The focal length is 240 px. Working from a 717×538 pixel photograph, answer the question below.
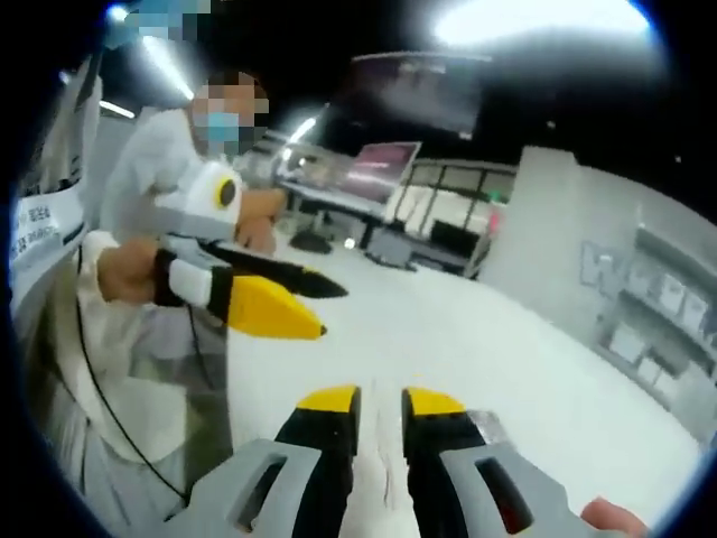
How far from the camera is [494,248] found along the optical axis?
3448mm

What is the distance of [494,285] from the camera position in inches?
133.29

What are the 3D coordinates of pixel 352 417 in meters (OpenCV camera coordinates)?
(-0.008, 0.055, 0.082)

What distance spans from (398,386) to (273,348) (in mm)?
114

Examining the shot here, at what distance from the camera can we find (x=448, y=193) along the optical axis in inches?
176.29

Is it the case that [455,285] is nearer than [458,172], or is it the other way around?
[455,285]

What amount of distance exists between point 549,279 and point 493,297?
105.61 inches

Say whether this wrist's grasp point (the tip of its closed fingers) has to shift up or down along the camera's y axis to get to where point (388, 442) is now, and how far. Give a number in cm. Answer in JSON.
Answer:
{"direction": "down", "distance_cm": 5.7}

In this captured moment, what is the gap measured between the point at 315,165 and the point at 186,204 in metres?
5.29

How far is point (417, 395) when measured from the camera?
9.6cm

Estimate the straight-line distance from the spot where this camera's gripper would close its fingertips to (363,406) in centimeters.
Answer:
5.5

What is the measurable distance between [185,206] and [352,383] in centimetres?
18.9

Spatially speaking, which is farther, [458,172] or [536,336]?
[458,172]

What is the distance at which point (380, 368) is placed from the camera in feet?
0.71

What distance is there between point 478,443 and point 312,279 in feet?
0.66

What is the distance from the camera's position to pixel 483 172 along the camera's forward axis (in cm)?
392.3

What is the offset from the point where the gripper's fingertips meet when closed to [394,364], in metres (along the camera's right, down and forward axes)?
(0.010, 0.034, 0.102)

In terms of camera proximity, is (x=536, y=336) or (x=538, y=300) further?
(x=538, y=300)

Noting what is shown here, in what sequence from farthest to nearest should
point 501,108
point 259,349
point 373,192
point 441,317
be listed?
point 501,108
point 373,192
point 441,317
point 259,349

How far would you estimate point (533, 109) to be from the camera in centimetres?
204.4

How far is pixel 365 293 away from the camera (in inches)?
15.67

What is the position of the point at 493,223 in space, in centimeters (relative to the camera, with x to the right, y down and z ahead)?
(194.0, -87.1, 344.6)

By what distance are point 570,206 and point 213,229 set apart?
3932 mm

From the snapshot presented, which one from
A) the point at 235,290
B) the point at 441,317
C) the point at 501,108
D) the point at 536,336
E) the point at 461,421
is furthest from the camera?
the point at 501,108

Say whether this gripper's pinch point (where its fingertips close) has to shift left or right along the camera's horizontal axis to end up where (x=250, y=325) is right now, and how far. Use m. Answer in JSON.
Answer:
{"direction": "left", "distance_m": 0.074}

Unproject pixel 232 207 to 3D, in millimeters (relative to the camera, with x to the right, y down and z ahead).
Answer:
(-125, -61, 177)

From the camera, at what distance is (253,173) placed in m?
3.79
